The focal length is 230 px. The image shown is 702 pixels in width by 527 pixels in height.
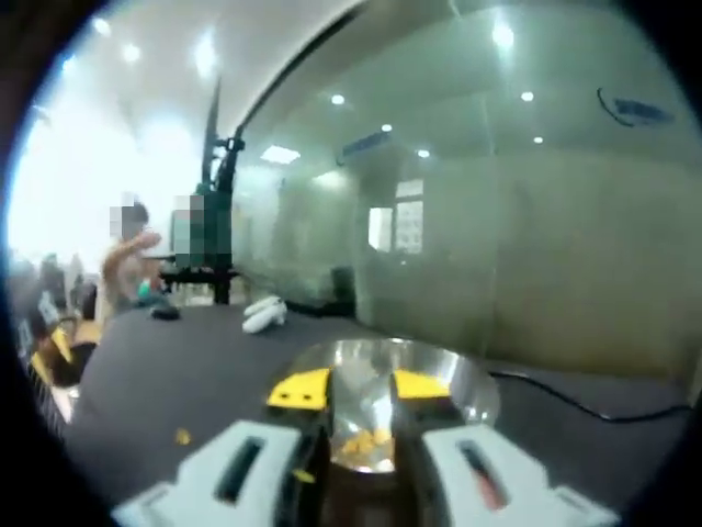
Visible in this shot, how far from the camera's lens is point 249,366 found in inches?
13.36

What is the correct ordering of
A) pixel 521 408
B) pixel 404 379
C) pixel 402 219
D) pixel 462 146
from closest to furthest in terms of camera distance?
pixel 404 379
pixel 521 408
pixel 462 146
pixel 402 219

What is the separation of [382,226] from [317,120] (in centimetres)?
63.2

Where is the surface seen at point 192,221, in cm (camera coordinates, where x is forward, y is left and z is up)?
(65.3, 60.8, 16.3)

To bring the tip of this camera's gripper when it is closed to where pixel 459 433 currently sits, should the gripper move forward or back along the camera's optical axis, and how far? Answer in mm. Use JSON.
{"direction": "back", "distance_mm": 75}

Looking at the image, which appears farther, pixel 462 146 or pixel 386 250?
pixel 386 250

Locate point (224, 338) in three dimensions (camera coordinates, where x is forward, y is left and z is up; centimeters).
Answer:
(43.2, 30.8, -16.1)

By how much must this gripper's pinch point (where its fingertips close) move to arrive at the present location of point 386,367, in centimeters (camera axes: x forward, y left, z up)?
(11.1, -1.6, -5.6)

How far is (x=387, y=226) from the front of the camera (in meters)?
0.609

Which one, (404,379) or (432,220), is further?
(432,220)

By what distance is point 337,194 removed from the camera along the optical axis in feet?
2.492

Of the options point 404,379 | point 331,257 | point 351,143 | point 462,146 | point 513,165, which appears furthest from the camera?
point 331,257

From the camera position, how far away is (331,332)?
0.557 meters

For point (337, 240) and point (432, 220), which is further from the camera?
point (337, 240)

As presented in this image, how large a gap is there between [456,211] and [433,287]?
0.180m

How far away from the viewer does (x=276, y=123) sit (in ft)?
4.041

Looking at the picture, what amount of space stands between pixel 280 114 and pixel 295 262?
1.032 meters

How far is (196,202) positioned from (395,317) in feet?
2.567

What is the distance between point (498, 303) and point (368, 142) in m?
0.573

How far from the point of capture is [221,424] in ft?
0.606

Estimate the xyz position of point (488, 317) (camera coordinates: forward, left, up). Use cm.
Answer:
(41.2, -25.9, -10.4)

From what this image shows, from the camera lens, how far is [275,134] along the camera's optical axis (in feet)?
4.021

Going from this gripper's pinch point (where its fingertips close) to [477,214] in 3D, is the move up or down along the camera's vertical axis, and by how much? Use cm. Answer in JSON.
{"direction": "up", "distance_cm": 16.2}

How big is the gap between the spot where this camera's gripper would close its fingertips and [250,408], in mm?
223

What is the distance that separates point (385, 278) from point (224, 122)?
284.7 cm

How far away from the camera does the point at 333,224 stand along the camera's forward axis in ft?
2.571

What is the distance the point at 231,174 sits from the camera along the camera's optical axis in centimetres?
80.9
